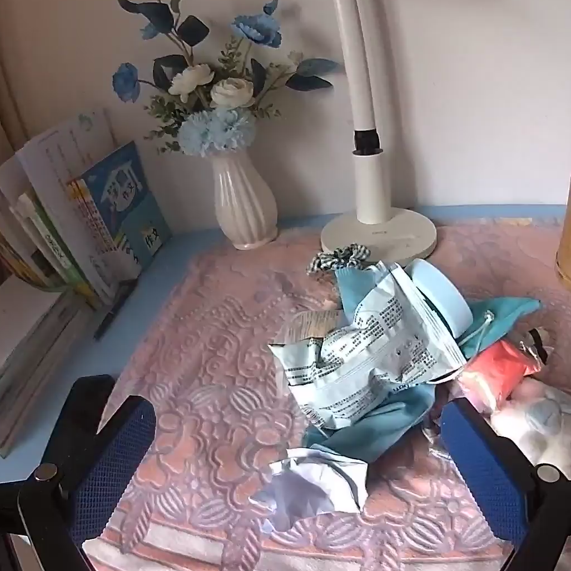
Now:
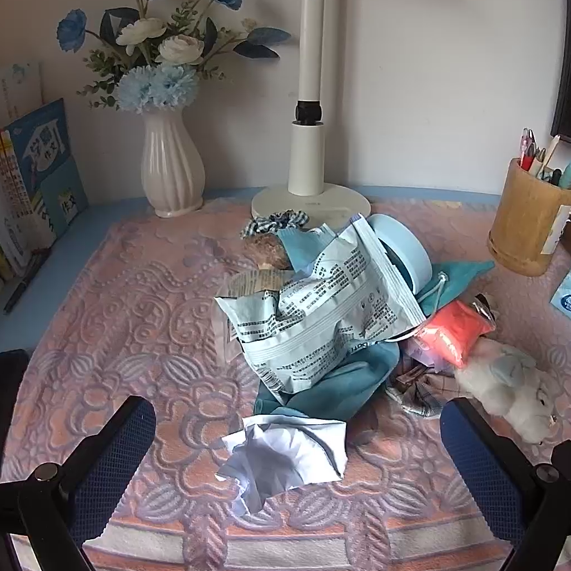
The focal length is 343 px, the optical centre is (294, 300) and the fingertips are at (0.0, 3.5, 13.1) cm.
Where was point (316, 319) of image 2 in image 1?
[350, 368]
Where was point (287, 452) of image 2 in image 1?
[318, 483]
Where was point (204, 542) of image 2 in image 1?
[240, 550]
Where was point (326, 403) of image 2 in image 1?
[362, 440]
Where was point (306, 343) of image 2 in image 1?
[341, 389]
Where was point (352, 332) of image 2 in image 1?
[388, 378]
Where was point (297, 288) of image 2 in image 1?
[337, 337]
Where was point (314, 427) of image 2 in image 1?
[342, 464]
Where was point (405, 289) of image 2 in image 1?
[445, 333]
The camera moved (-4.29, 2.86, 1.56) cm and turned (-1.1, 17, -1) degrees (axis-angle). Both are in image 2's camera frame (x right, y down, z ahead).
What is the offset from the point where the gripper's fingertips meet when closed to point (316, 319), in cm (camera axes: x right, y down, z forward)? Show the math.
Match in image 1: (350, 368)
Lens distortion: small
With the camera's turn undone = (350, 368) rotated by (1.1, -17, 1) degrees = (246, 361)
Parallax in x = 246 - 316 = -70 px
Pixels from centre = 246 - 294 = -48 px
Depth = (focal length · move right - pixels from centre · move ahead) / parallax = (343 · (-4.29) - (-48) · 1.56) / (-70) = (-1471.47 - (-74.88)) / (-70) = -1396.59 / (-70) = 20.0 cm
Right of the camera = (x - centre x) · depth / focal length = (316 - 294) · 20.0 / 343 = 1.3 cm
Down from the camera = (y - centre y) · depth / focal length = (319 - 300) · 20.0 / 343 = 1.1 cm
Offset = (right, down, depth) - fingertips = (1.3, 1.1, 20.0) - (0.0, 3.5, 13.1) = (1.3, -2.4, 6.9) cm
Is that point where the fingertips would close? no
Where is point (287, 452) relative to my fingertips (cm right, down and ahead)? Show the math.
Match in image 1: (318, 483)
Lens distortion: large, but it has little effect on this depth
With the camera's turn undone = (318, 483) rotated by (1.1, -17, 1) degrees = (212, 479)
Parallax in x = 212 - 287 = -75 px
Pixels from centre = 212 - 294 = -82 px
Depth = (focal length · move right - pixels from centre · move ahead) / parallax = (343 · (-4.29) - (-82) · 1.56) / (-75) = (-1471.47 - (-127.92)) / (-75) = -1343.55 / (-75) = 17.9 cm
Right of the camera ≈ -0.4 cm
Down from the camera ≈ 8.5 cm
Offset = (right, down, depth) - fingertips = (-0.4, 8.5, 17.9) - (0.0, 3.5, 13.1) = (-0.4, 5.0, 4.8) cm
Is that point where the fingertips would close? no
